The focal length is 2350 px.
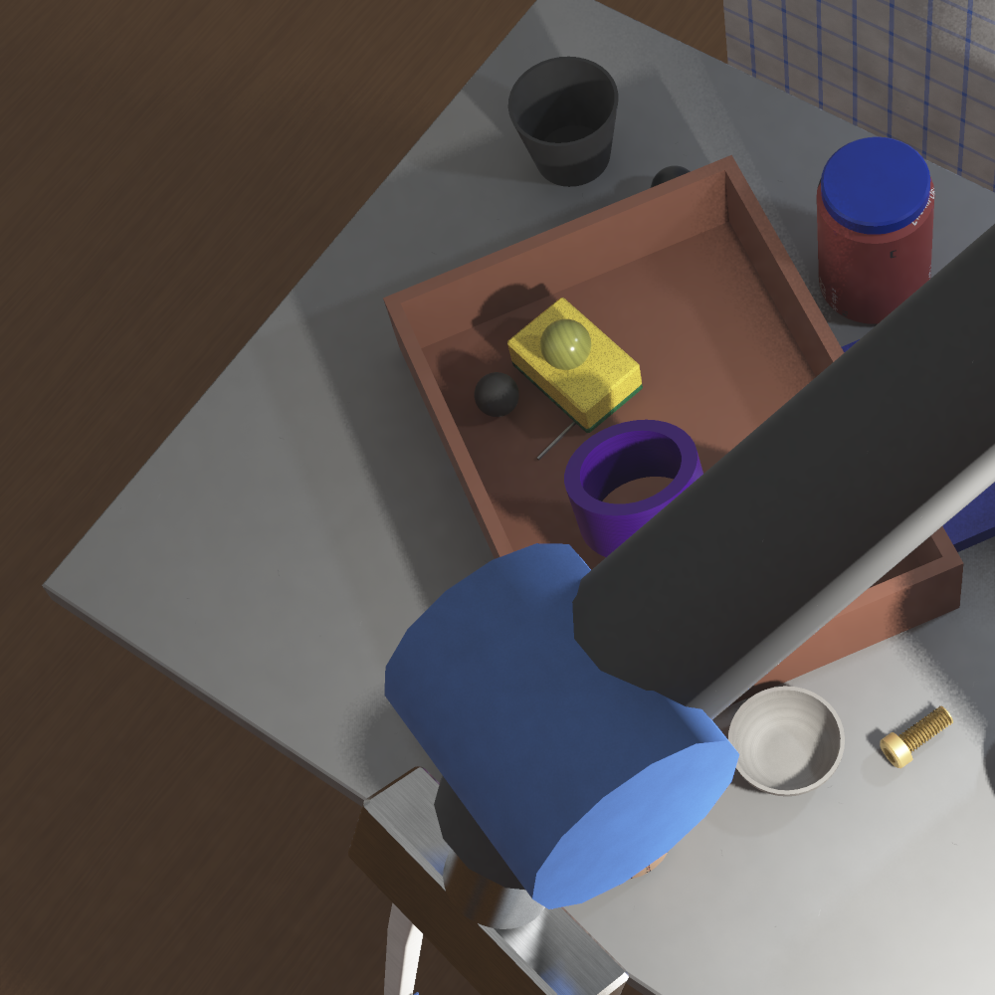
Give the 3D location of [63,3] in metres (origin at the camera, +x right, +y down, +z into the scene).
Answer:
(-0.558, -0.635, 3.016)

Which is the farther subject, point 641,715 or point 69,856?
point 69,856

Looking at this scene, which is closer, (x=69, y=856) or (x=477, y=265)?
(x=477, y=265)

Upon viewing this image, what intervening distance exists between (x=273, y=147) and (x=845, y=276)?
47.71 inches

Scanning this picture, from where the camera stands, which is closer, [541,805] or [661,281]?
[541,805]

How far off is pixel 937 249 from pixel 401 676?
98.8 cm

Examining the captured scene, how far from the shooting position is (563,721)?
97.6 centimetres

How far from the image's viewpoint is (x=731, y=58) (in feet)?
8.20

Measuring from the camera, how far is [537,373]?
184.0cm

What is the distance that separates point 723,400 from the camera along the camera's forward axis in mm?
1844

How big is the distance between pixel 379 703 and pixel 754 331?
42.4cm

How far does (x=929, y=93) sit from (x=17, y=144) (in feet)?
3.89

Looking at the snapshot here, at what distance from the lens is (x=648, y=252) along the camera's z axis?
1914 millimetres

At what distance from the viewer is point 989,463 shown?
98.4 cm

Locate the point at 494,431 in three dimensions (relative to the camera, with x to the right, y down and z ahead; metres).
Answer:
(-0.003, -0.052, 1.860)

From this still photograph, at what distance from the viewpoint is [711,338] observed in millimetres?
1872

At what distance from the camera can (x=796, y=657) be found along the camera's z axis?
1.70m
